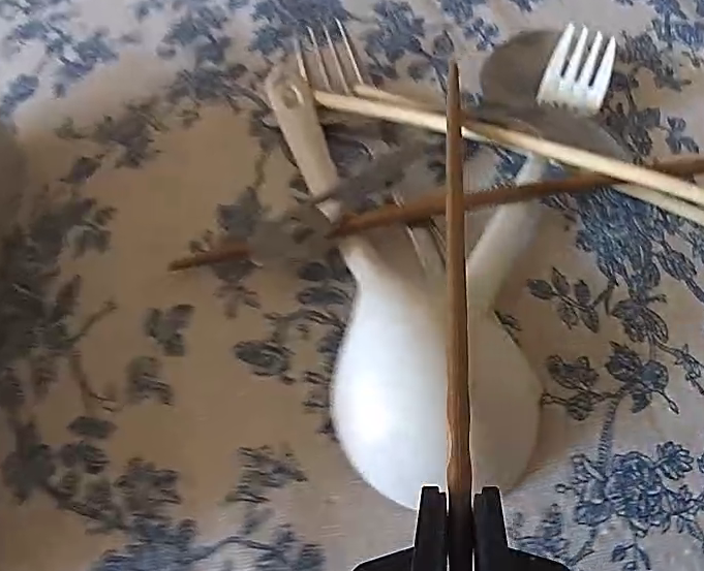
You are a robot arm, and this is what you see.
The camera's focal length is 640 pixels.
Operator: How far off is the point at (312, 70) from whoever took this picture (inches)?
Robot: about 10.5 in
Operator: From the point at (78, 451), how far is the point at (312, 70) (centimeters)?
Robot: about 17.9 cm
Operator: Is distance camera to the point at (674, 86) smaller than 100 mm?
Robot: no
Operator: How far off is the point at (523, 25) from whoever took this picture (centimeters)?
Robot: about 27.6 cm
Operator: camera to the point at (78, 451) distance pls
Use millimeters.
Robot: about 181 mm
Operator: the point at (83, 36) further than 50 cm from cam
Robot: no
